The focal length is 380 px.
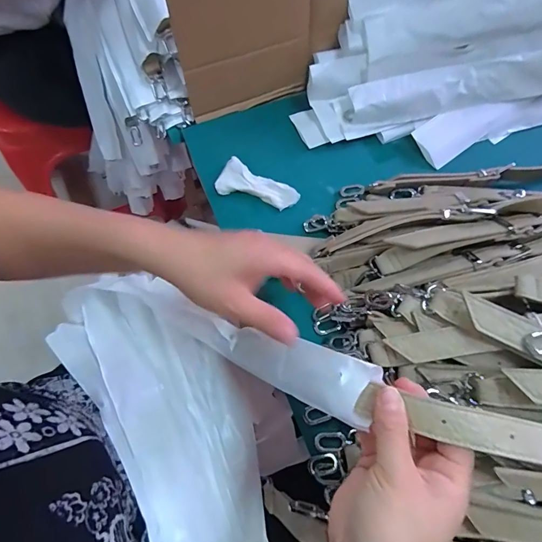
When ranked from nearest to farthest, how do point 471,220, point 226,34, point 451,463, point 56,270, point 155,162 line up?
point 451,463 < point 56,270 < point 471,220 < point 226,34 < point 155,162

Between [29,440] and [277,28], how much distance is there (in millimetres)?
468

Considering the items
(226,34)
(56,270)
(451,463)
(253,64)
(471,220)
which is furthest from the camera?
(253,64)

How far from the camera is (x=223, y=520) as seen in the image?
396mm

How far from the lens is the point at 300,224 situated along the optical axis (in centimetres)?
44.9

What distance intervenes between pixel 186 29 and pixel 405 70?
26.2cm

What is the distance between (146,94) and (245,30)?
0.152 meters

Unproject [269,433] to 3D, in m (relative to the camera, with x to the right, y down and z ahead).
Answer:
(-0.002, 0.204, 0.493)

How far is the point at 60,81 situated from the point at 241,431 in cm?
74.3

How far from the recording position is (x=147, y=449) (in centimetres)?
40.0

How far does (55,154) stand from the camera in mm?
837

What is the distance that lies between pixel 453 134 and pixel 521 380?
1.098 feet

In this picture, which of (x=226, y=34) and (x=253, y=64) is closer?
(x=226, y=34)

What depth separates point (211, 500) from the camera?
399 mm

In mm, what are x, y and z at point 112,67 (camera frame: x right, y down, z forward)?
(-220, -284, 508)

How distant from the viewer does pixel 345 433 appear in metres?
0.365

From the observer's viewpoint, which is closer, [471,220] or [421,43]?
[471,220]

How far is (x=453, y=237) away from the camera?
1.194 feet

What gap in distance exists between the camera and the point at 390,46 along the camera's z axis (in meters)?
0.436

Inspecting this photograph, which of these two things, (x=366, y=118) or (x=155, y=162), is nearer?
(x=366, y=118)

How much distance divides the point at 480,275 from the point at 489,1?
0.328m

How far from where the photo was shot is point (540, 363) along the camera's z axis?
0.281 m

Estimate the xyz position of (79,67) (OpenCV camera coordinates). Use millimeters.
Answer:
(-337, -359, 641)
